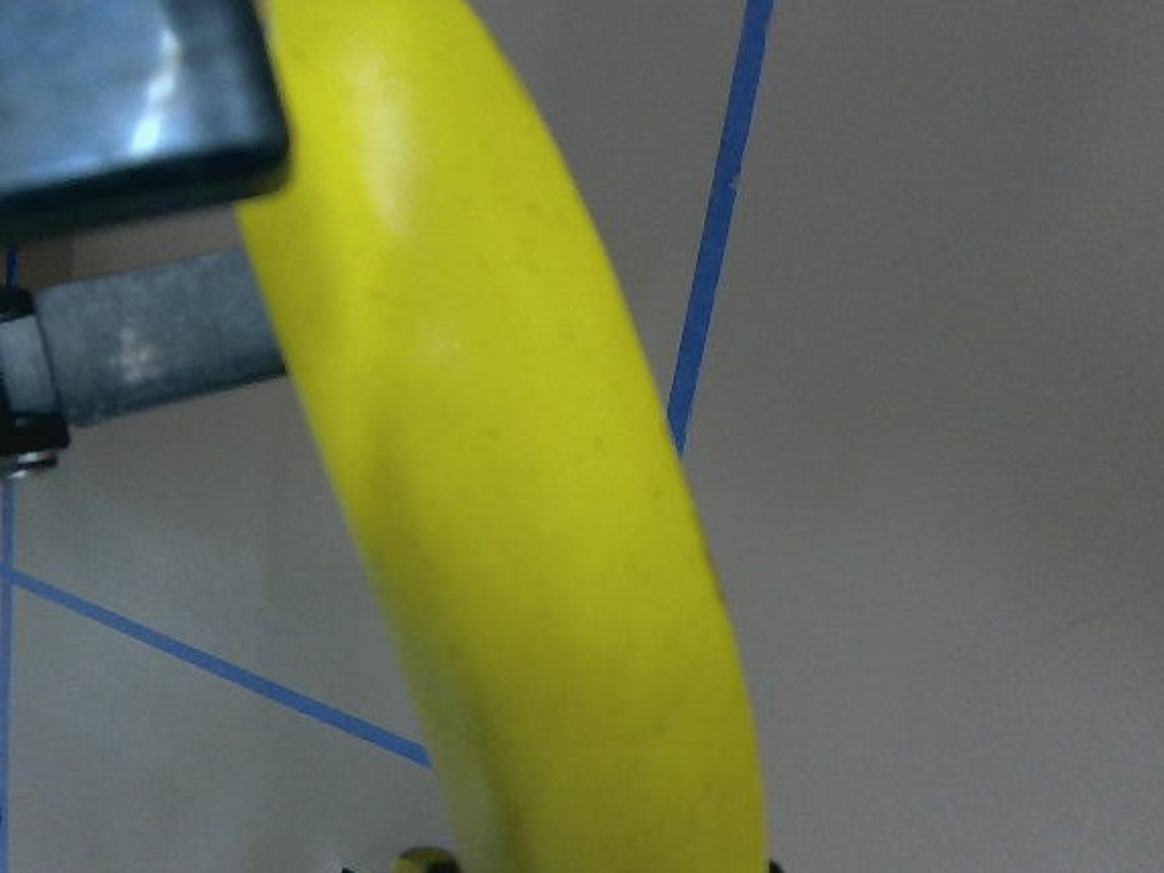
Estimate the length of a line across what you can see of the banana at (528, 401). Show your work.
Actual span ≈ 3.5 cm
Edges: (328, 470), (644, 362)
Apparent span = sqrt((644 - 328)^2 + (470 - 362)^2) = 334 px
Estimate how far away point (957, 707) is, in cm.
35.5
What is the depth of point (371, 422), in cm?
9.2
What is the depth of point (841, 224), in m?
0.35
